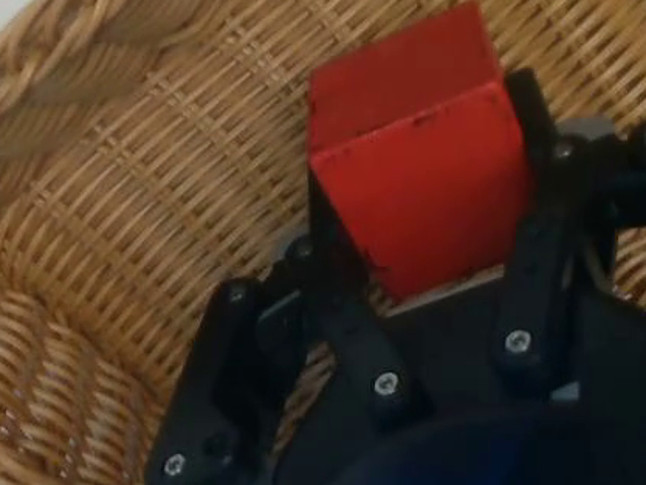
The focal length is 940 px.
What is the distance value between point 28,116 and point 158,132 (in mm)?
46

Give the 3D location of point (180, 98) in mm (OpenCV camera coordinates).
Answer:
(-43, -43, 285)

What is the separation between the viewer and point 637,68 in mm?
293

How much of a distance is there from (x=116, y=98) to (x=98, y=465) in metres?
0.111

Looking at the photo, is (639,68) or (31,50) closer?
(31,50)

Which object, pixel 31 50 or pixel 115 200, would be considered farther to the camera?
pixel 115 200

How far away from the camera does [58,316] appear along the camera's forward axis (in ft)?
1.005

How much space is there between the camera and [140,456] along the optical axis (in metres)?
0.301

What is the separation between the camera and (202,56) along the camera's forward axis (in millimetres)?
282

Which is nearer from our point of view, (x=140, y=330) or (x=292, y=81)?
(x=292, y=81)

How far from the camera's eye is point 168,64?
28.2 cm

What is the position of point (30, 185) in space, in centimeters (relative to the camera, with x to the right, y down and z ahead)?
(-9.0, -1.7, 29.0)

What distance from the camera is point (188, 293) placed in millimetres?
306

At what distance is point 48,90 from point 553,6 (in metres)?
0.148

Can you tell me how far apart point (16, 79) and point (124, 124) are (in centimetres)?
5.7

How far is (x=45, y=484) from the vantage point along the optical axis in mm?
268

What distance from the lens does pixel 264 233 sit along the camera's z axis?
302 mm

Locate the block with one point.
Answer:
(419, 158)
